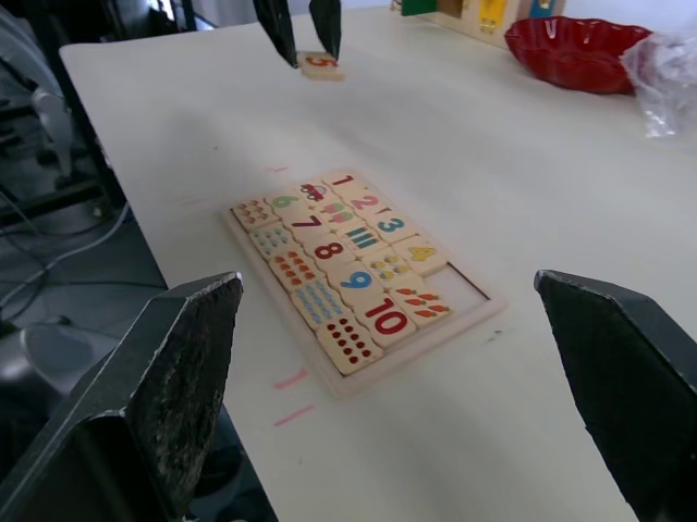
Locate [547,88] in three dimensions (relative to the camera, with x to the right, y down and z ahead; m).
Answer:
(0.251, -0.221, 0.544)

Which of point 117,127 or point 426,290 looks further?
point 117,127

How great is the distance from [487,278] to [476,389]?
0.089 m

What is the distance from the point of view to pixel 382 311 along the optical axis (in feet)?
0.900

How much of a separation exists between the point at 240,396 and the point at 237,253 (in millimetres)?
120

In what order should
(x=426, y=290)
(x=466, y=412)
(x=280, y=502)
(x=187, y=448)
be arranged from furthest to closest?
1. (x=426, y=290)
2. (x=466, y=412)
3. (x=280, y=502)
4. (x=187, y=448)

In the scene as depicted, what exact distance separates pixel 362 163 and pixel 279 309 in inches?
7.56

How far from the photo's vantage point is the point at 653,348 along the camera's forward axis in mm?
64

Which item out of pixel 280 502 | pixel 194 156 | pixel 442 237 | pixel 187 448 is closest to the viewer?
pixel 187 448

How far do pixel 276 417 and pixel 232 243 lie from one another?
151mm

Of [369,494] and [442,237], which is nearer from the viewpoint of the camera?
[369,494]

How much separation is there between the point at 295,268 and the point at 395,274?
71 millimetres

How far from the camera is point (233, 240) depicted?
1.094ft

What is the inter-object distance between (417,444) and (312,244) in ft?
0.535

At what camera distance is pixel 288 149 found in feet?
1.432

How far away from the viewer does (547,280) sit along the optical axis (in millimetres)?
99

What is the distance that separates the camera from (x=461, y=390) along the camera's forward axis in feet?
0.772

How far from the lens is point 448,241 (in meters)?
0.327

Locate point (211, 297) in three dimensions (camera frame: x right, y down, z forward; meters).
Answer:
(-0.027, 0.007, 0.083)

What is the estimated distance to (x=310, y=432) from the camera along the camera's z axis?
0.221 metres

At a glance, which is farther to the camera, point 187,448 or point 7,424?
point 7,424

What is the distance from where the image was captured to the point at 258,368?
0.819 ft

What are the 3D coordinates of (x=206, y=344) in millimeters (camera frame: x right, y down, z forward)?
(-27, 15, 79)
